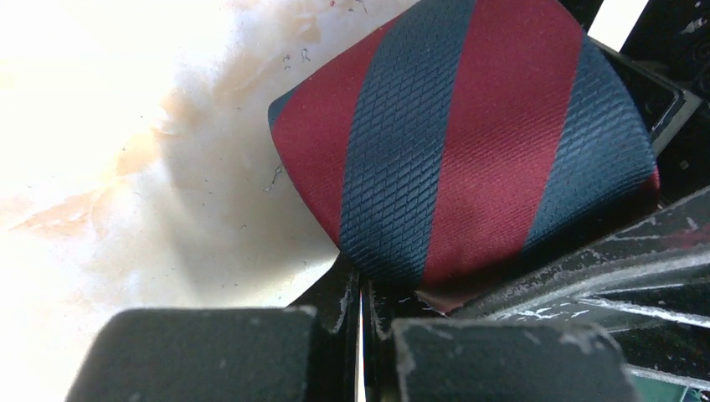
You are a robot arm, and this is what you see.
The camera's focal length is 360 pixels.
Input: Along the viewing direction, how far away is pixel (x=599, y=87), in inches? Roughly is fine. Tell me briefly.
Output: Relative to the camera, pixel (x=599, y=87) sits at a depth of 3 in.
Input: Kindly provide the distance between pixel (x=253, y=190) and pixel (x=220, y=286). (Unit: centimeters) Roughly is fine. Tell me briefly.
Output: As the crow flies, pixel (x=253, y=190) to pixel (x=220, y=286) is 3 cm.
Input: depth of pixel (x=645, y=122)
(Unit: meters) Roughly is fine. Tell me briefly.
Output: Seen from the camera, pixel (x=645, y=122) lies at a depth of 0.11 m.
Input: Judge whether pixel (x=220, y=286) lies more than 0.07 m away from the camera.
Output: yes
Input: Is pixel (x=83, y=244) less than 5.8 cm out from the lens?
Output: no
